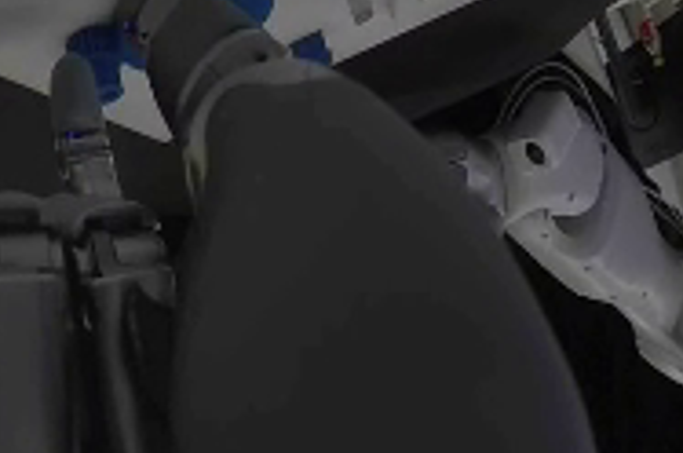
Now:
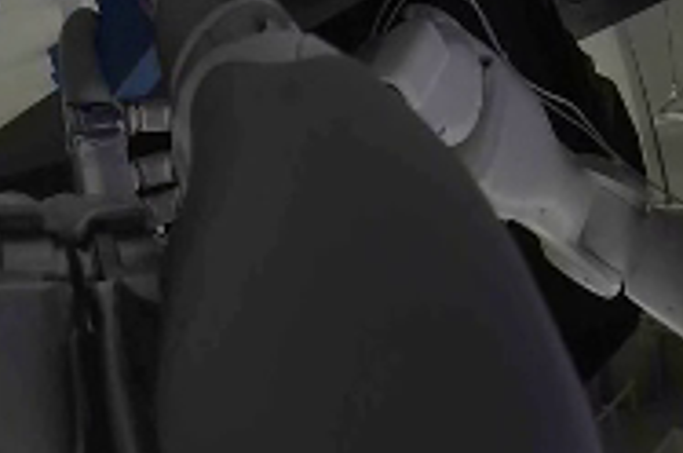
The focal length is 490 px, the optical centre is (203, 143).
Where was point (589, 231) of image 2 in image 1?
out of view
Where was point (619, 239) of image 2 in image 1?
out of view
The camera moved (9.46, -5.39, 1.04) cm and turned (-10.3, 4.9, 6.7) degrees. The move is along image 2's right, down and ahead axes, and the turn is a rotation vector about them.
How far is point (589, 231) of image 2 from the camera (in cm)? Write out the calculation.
Match in image 1: out of view, so can't triangulate
Depth by eye: about 42.1 cm
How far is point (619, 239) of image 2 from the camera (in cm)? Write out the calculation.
Match in image 1: out of view, so can't triangulate
Depth by eye: about 40.6 cm
